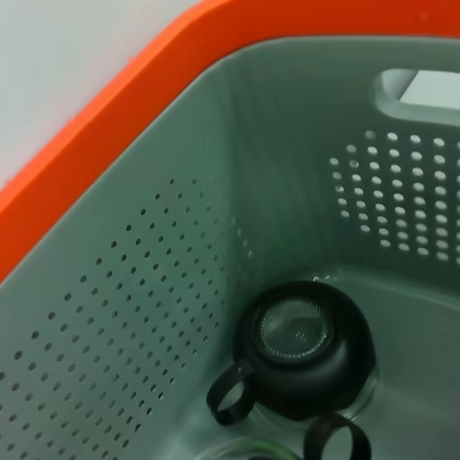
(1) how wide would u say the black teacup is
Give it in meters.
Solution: I'd put it at 0.072 m.
